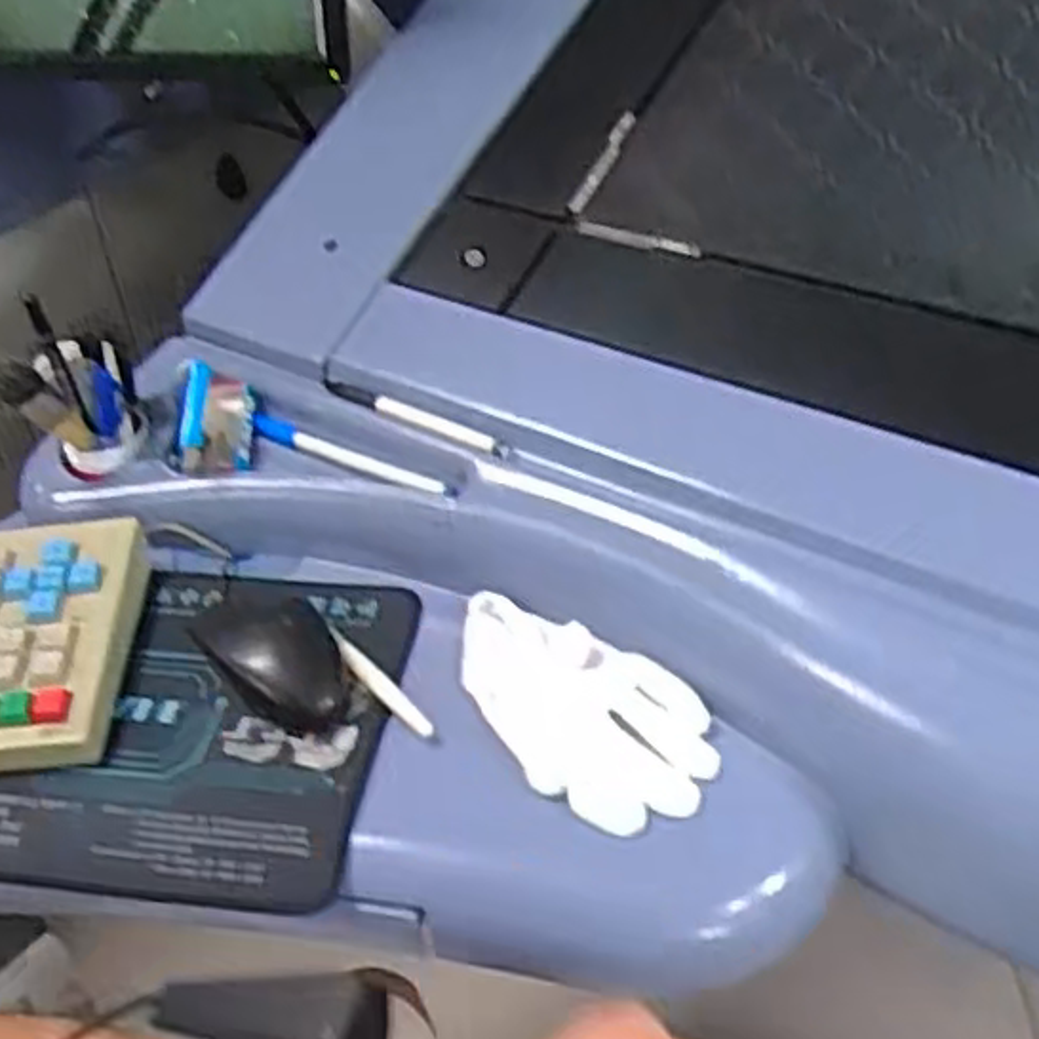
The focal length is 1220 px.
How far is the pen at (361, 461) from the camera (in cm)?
69.4
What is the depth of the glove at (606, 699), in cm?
59.7
